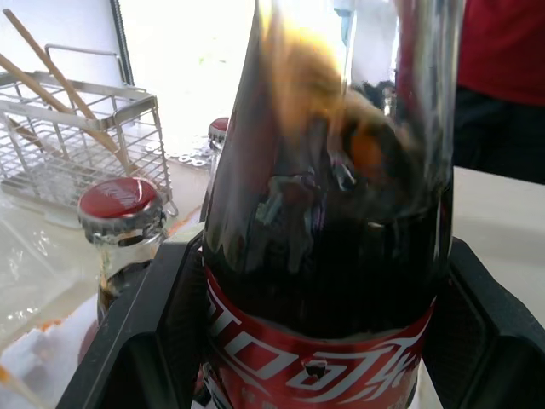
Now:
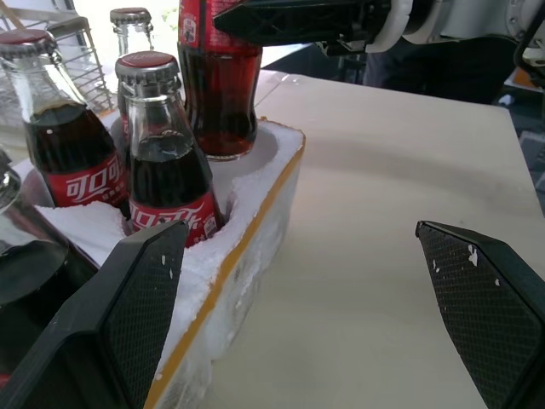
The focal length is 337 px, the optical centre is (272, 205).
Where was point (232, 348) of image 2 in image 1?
out of view
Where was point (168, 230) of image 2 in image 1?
on the gripper
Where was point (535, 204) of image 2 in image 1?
out of view
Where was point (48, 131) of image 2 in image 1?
hidden
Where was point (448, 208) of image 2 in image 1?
out of view
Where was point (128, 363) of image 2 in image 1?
on the gripper
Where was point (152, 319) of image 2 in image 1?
on the gripper
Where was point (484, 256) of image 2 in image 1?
on the gripper
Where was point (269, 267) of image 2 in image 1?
out of view
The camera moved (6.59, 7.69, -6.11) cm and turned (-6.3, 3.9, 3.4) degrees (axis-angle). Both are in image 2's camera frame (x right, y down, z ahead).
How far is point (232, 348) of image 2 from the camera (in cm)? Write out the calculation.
Same point in image 1: out of view, so can't triangulate
Estimated depth: about 24.5 cm
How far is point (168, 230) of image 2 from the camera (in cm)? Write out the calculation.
Same point in image 1: it moves with the camera, so can't triangulate
Estimated depth: about 8.9 cm
